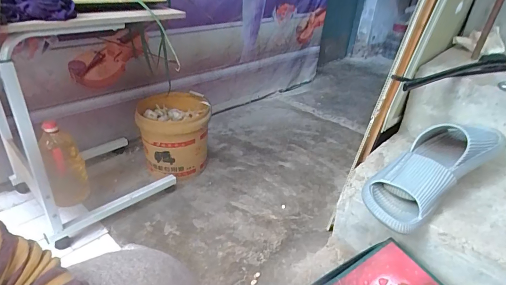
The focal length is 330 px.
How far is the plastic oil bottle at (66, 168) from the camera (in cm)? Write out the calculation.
Endpoints: (52, 120), (76, 204)
Physical span ≈ 27.0 cm
Span in the image = sqrt((76 - 52)^2 + (204 - 120)^2) = 87 px
Depth = focal length * physical span / span in the image = 330 * 27.0 / 87 = 102.4 cm
